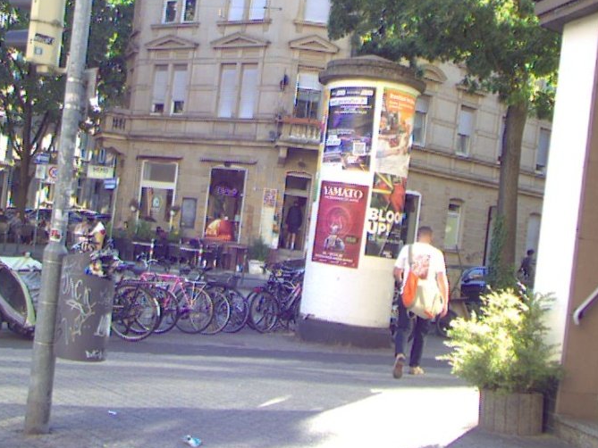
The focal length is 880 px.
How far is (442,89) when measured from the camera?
3683 centimetres

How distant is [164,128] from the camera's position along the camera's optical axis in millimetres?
35458

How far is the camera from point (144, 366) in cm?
886

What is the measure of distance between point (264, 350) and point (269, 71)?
22394mm

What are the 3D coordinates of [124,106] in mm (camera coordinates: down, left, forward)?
(-4861, 7568, 37651)

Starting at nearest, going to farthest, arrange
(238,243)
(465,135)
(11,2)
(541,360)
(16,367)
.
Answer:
(11,2) < (541,360) < (16,367) < (238,243) < (465,135)

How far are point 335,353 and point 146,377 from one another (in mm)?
4683

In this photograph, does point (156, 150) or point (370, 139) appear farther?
point (156, 150)

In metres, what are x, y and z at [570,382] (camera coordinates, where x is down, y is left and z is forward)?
(1.15, -2.03, 6.83)

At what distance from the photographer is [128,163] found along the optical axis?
3642 cm

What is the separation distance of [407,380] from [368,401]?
193 cm

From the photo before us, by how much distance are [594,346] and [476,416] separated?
50.7 inches

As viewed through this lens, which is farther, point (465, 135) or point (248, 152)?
point (465, 135)

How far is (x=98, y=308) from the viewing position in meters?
5.49

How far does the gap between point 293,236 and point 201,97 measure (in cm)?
654

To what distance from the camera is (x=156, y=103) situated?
36.1 meters

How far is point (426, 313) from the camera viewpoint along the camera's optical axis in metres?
10.0

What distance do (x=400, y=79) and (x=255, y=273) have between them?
765 inches

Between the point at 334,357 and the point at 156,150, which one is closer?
the point at 334,357

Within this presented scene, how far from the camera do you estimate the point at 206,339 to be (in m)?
12.4

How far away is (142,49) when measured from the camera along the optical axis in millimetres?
36446

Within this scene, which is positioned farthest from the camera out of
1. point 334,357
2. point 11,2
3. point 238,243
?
point 238,243

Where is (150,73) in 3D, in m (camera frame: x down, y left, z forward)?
(-5.97, 6.17, 36.06)
